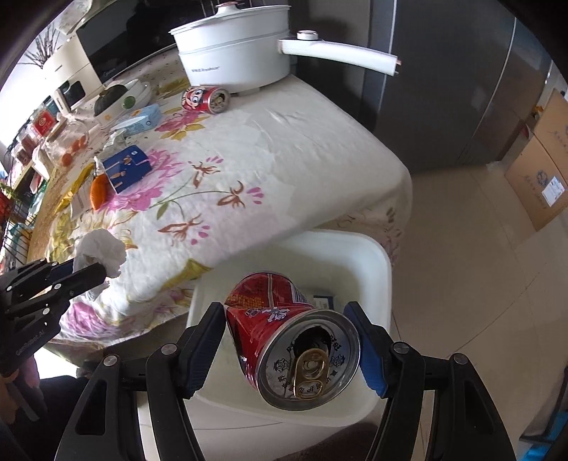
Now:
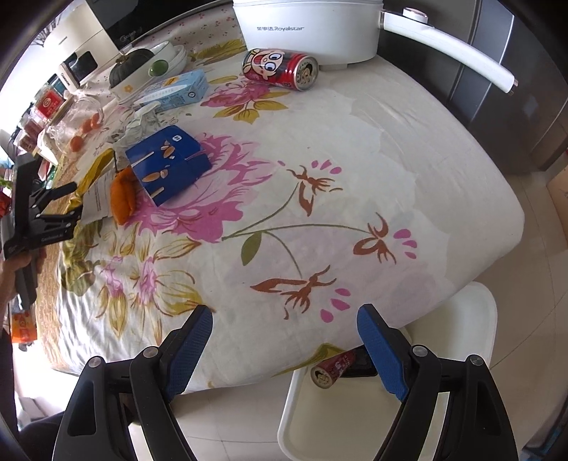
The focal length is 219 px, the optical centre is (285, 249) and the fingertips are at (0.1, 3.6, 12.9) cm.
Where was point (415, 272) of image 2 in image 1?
[260, 212]
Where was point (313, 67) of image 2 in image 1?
[226, 95]
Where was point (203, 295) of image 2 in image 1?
[134, 239]
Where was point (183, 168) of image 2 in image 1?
[134, 170]
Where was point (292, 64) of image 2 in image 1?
[207, 96]
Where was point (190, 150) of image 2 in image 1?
[140, 159]
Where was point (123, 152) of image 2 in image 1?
[100, 163]
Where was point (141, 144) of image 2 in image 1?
[112, 158]
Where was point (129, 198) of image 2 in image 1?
[102, 193]
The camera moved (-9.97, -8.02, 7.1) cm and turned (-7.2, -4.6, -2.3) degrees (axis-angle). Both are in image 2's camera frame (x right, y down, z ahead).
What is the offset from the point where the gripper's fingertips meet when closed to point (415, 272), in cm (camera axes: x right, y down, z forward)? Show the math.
Match in image 1: (260, 212)
Lens distortion: too large to triangulate
Estimated depth ≈ 13.7 cm
Right of the camera ≈ 9.4 cm
Down from the camera ≈ 1.6 cm
From the fingertips = (right, down, depth) − fingertips = (9.4, 1.6, 13.7) − (0.1, 3.6, 12.9) = (9.3, -2.0, 0.8) cm
Is that point where the fingertips would close? no
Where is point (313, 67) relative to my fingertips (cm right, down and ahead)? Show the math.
Match in image 1: (226, 95)
Lens distortion: too large to triangulate
Estimated depth ≈ 19.1 cm
Right of the camera ≈ 3.4 cm
Down from the camera ≈ -21.6 cm
From the fingertips = (right, down, depth) − fingertips = (3.4, -21.6, 19.1) − (0.1, 3.6, 12.9) = (3.3, -25.2, 6.2) cm
Is that point where the fingertips would close? no
